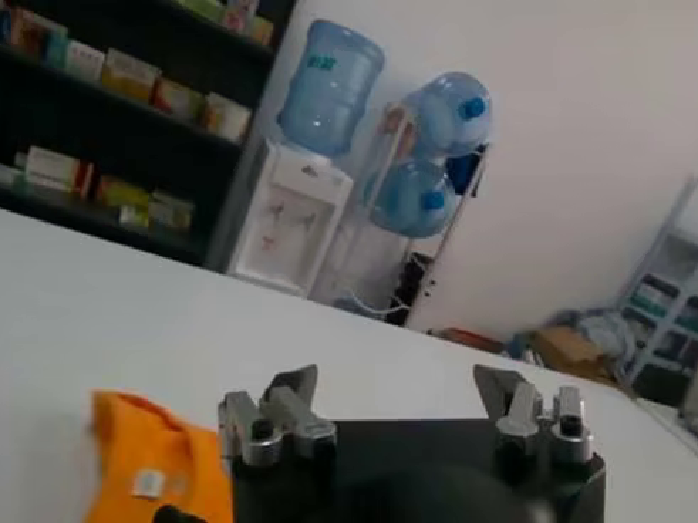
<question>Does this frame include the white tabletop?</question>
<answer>yep</answer>
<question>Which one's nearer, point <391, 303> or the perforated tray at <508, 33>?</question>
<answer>no perforated tray visible</answer>
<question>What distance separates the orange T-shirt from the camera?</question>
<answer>0.28 meters</answer>
